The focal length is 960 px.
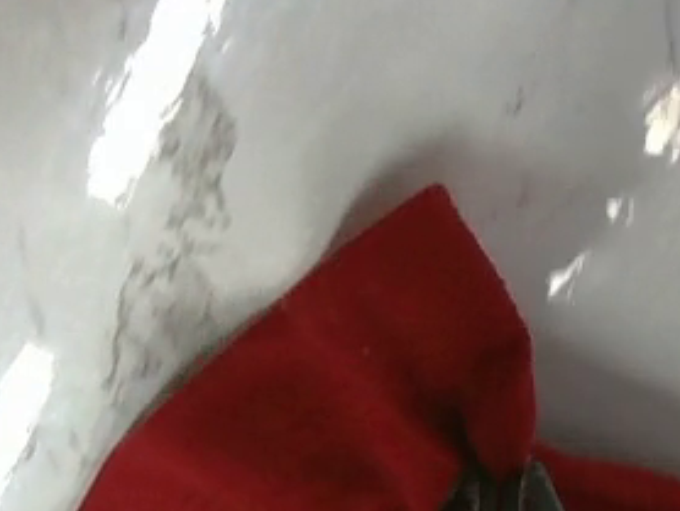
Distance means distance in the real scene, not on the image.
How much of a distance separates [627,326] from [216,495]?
8.3 centimetres

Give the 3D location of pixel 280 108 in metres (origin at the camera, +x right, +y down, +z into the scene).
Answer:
(-0.008, -0.022, 0.150)

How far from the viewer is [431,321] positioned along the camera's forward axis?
159 millimetres

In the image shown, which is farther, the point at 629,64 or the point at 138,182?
the point at 138,182

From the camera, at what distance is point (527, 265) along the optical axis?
0.513ft

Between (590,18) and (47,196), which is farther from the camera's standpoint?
(47,196)

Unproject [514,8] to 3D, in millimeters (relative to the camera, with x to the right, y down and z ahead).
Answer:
(25, -35, 137)

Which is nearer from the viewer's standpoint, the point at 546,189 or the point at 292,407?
the point at 546,189

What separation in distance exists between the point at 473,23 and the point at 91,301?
81 mm

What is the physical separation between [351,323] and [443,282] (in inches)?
0.68

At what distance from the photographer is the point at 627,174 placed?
146 millimetres

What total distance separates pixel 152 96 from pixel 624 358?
0.286 ft

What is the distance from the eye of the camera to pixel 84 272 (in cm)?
17.1

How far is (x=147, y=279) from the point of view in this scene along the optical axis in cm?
17.0

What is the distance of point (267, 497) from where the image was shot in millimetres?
180

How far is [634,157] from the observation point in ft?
0.473

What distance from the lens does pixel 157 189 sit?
161 millimetres

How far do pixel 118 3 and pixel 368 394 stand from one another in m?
0.071

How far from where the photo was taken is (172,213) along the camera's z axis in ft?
0.533

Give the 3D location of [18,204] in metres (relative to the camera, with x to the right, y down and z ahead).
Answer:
(-0.050, -0.008, 0.166)
